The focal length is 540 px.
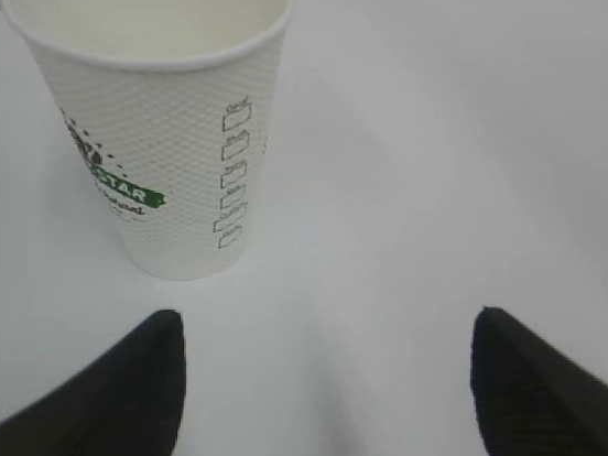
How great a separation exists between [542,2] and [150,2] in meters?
0.36

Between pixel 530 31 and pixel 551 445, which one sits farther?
pixel 530 31

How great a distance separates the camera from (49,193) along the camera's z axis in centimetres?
27.5

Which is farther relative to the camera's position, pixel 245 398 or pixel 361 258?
pixel 361 258

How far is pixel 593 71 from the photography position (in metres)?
0.38

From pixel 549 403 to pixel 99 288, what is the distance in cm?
19.9

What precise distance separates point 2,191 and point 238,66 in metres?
0.18

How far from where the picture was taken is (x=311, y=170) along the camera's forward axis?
0.970ft

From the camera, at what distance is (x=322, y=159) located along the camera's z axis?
11.90 inches

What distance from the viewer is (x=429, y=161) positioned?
0.30m

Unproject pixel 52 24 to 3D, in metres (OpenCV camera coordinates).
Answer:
(-0.087, -0.070, 0.189)

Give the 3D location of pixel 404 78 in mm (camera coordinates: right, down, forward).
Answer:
(68, -100, 360)

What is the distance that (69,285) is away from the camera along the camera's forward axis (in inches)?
9.42

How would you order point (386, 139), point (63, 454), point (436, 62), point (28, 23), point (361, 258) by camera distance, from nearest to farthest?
1. point (63, 454)
2. point (28, 23)
3. point (361, 258)
4. point (386, 139)
5. point (436, 62)

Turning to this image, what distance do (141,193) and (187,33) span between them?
74mm

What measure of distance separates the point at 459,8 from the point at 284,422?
363 millimetres

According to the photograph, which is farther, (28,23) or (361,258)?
(361,258)

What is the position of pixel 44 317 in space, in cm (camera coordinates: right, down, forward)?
(-10.6, 3.6, 22.8)

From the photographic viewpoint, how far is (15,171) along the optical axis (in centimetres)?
28.4

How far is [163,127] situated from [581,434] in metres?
0.14

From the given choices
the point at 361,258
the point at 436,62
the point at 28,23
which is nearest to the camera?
the point at 28,23

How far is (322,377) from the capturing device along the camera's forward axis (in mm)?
215

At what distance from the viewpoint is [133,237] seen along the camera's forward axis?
0.737 feet
